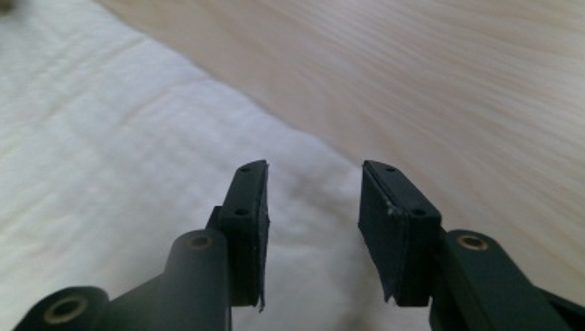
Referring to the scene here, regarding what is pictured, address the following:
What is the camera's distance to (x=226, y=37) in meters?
0.193

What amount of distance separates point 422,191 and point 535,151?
53mm

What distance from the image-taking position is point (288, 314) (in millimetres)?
117

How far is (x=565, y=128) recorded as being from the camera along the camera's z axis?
148 mm

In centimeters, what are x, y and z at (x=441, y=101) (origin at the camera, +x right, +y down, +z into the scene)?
(7.1, -3.1, 16.0)

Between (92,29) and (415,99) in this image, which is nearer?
(415,99)

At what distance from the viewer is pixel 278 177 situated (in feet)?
0.475

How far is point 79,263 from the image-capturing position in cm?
13.2

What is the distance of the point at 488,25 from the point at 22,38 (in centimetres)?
28.1

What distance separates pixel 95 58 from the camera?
7.55 inches

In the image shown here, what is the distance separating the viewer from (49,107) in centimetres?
17.6

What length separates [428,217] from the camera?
0.070 metres

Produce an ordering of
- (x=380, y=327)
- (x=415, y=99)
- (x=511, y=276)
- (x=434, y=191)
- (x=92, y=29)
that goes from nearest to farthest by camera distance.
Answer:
1. (x=511, y=276)
2. (x=380, y=327)
3. (x=434, y=191)
4. (x=415, y=99)
5. (x=92, y=29)

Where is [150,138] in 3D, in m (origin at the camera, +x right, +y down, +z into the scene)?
(-0.070, -0.013, 0.160)

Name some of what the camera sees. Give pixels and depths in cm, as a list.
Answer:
- cloth (102, 138): 16.2 cm

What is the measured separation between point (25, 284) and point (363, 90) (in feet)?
0.557

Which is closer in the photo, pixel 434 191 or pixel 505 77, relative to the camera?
pixel 434 191

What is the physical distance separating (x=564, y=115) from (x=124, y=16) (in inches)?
9.82
